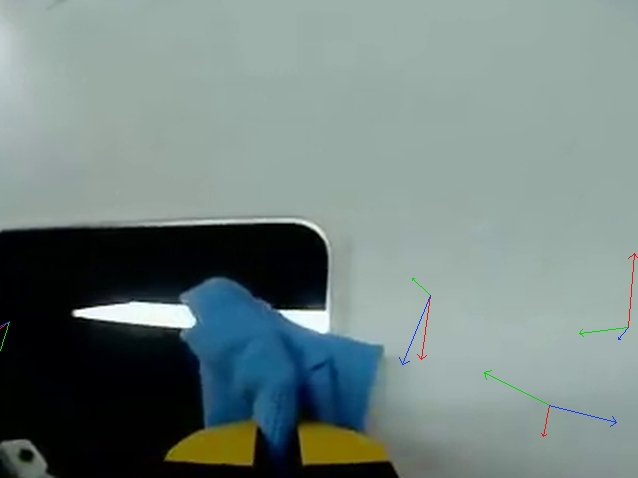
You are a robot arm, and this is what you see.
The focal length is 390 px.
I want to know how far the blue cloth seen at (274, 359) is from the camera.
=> around 4 inches
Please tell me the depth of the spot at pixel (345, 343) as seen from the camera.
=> around 5 inches
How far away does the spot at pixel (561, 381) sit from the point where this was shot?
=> around 5 inches
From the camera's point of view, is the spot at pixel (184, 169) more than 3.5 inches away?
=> yes
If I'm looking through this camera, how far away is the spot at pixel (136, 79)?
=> around 9 inches
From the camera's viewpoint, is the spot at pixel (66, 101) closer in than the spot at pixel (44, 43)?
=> yes
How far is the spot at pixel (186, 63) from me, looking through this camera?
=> around 8 inches
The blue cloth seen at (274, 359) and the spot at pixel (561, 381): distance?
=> around 4 inches
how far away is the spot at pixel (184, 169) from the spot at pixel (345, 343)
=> around 5 inches
